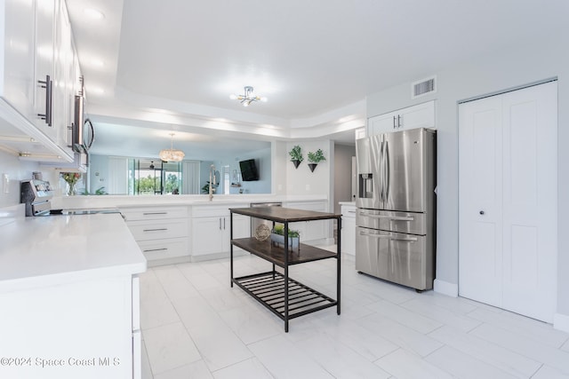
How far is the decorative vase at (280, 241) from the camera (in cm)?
287.5
